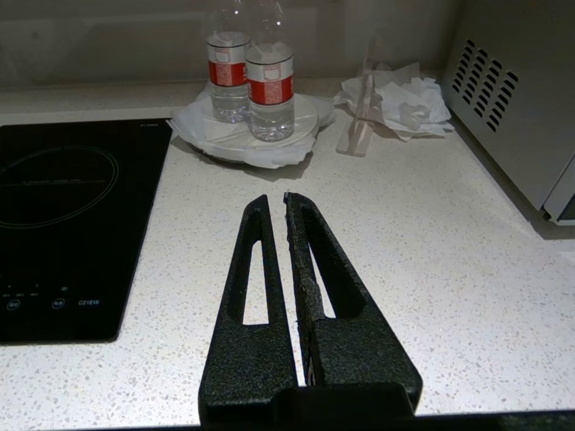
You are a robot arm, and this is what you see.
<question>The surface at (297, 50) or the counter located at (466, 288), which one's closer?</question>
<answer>counter located at (466, 288)</answer>
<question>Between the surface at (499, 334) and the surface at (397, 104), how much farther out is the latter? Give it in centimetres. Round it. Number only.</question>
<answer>24</answer>
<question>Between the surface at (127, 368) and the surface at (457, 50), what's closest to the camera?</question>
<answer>surface at (127, 368)</answer>
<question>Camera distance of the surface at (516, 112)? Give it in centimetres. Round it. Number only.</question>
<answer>50</answer>
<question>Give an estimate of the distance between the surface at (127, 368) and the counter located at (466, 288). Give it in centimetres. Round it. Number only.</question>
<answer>34</answer>
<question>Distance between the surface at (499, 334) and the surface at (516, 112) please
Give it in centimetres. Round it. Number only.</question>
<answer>28</answer>
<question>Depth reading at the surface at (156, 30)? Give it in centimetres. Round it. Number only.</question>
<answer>62</answer>
